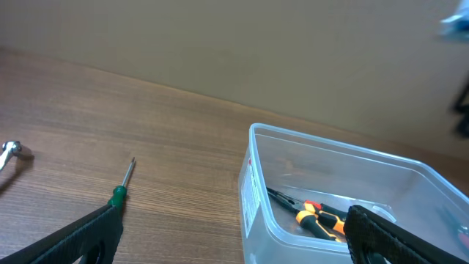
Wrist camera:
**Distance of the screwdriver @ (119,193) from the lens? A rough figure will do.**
Around 28 centimetres

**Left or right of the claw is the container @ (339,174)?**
Right

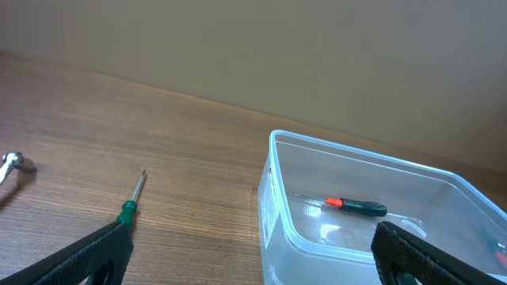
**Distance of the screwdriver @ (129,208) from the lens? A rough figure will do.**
Around 28 centimetres

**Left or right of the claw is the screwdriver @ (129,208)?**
Left

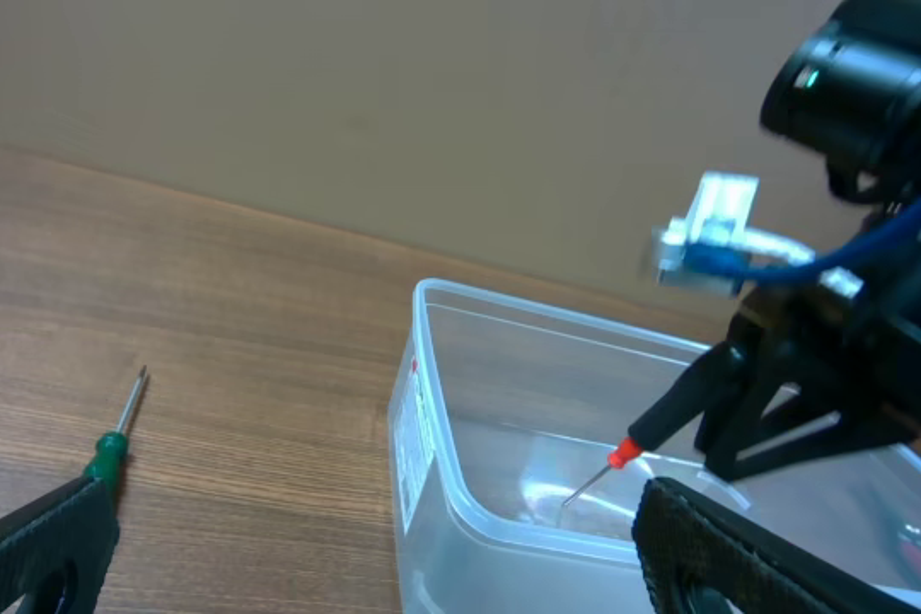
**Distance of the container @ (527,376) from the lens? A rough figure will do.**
Around 37 centimetres

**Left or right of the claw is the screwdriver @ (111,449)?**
Left

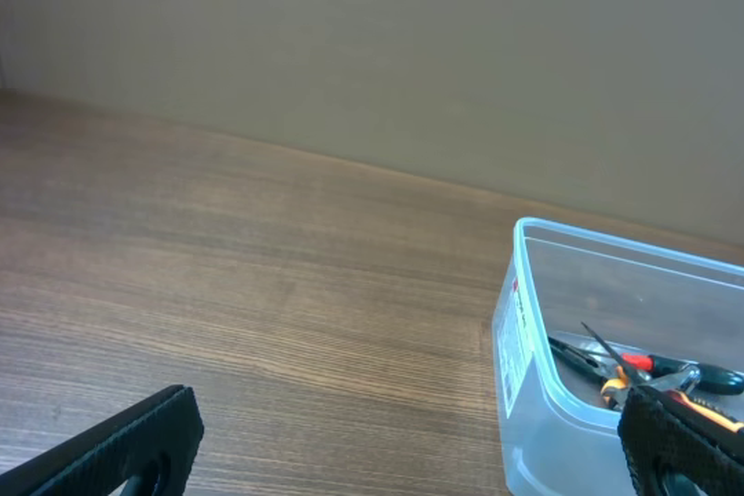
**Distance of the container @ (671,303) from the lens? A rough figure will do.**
Around 36 centimetres

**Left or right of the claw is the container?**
Right

